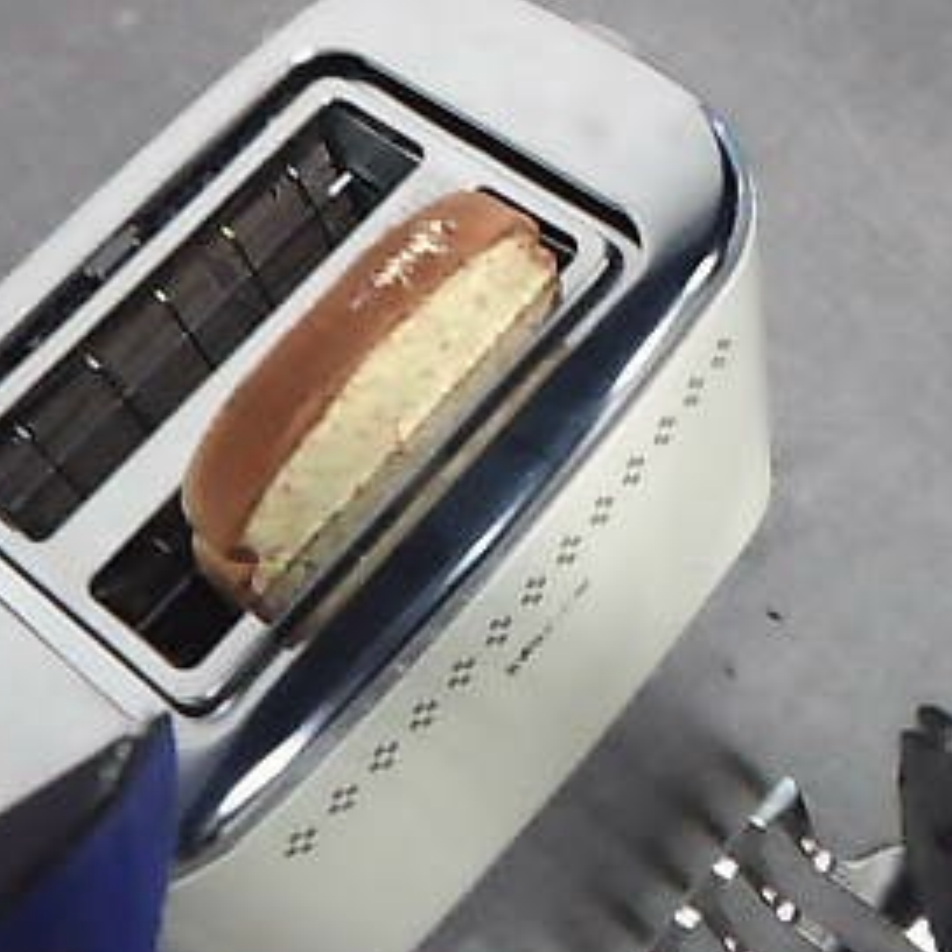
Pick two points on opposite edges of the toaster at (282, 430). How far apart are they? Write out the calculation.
Actual span: about 21.3 cm
Endpoints: (57, 231), (610, 720)
Apparent span = sqrt((610 - 57)^2 + (720 - 231)^2) = 738 px
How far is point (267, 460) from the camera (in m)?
0.320
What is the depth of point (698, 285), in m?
0.383
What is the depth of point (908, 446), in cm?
54.9
